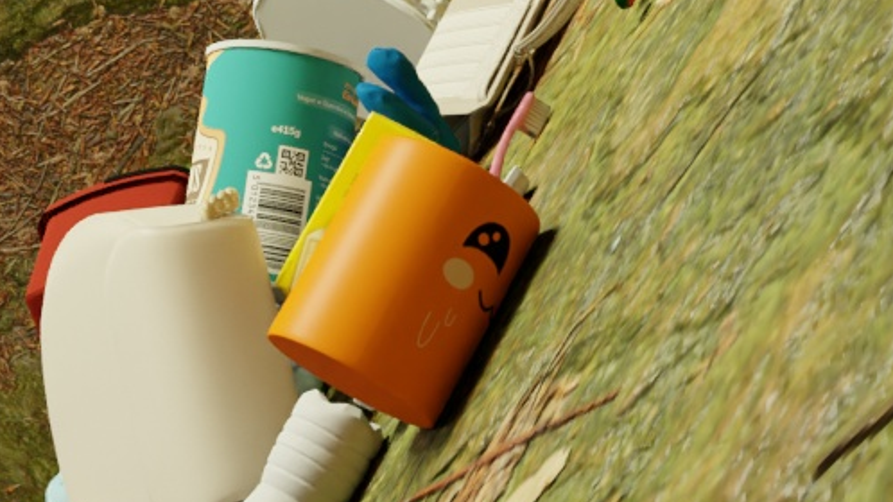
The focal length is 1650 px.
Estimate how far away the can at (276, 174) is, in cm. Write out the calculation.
Edges: (269, 40), (271, 279)
True span across the line of sight ≈ 14.6 cm
Apparent span = √((271 - 269)² + (279 - 40)²) = 239 px
Depth = focal length × true span / apparent span = 1650 × 14.6 / 239 = 100.8 cm
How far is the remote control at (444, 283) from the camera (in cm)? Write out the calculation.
Edges: (472, 161), (347, 396)
True span across the line of sight ≈ 12.3 cm
Apparent span = √((472 - 347)² + (396 - 161)²) = 266 px
Depth = focal length × true span / apparent span = 1650 × 12.3 / 266 = 76.3 cm
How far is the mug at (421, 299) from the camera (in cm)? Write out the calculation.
Edges: (467, 158), (341, 392)
True span across the line of sight ≈ 11.2 cm
Apparent span = √((467 - 341)² + (392 - 158)²) = 266 px
Depth = focal length × true span / apparent span = 1650 × 11.2 / 266 = 69.5 cm
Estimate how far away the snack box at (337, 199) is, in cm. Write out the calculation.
Edges: (413, 130), (275, 285)
True span across the line of sight ≈ 10.9 cm
Apparent span = √((413 - 275)² + (285 - 130)²) = 208 px
Depth = focal length × true span / apparent span = 1650 × 10.9 / 208 = 86.5 cm
